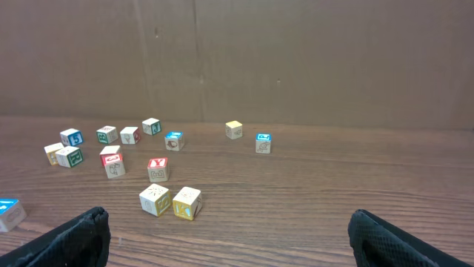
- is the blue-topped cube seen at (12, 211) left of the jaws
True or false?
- True
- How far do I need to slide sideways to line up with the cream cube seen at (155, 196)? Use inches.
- Left: 4.4 inches
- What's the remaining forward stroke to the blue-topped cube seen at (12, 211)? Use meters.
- 0.178 meters
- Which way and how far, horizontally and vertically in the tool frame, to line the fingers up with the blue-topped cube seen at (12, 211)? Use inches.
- Left: 12.0 inches, down: 6.4 inches
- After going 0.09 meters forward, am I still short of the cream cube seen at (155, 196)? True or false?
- True
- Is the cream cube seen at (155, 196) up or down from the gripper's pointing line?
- Down
